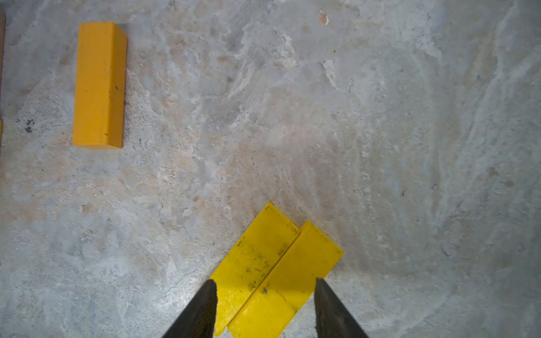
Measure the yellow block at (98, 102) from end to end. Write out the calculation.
Actual size ~ 9.4 cm
Edge pixels: (97, 148), (102, 22)
Apparent size = sqrt((102 - 97)**2 + (148 - 22)**2) = 126 px
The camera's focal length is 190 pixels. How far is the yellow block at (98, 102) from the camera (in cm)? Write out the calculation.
Distance = focal length * actual size / apparent size = 190 * 9.4 / 126 = 14.2 cm
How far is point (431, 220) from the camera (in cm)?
14.1
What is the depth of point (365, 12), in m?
0.15
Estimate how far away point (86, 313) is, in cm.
15.4
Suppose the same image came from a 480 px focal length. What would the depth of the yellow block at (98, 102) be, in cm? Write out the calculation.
Distance = focal length * actual size / apparent size = 480 * 9.4 / 126 = 35.8 cm
